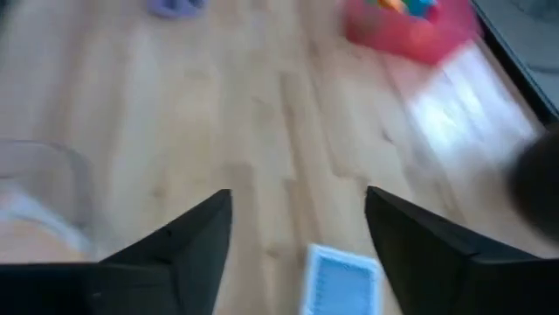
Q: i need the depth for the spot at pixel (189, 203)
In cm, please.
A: That's 27.6cm.
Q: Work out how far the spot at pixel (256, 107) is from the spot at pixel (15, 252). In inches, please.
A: About 10.2in, straight-line.
